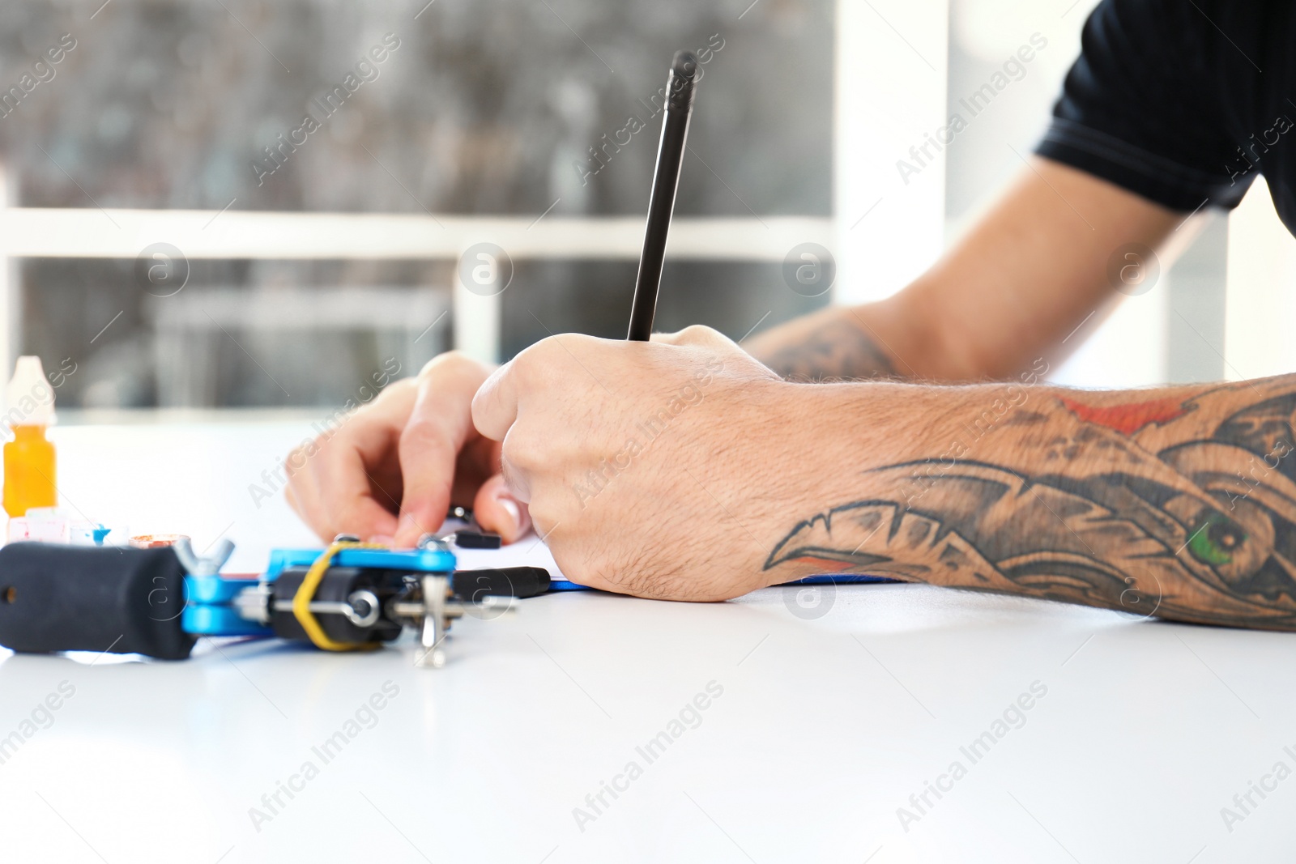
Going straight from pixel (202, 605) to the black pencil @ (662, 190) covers 24 cm.
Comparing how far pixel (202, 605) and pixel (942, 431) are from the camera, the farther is pixel (942, 431).
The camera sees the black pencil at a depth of 51 cm.
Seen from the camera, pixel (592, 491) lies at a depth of 47 cm.
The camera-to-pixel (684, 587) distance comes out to 45 cm.
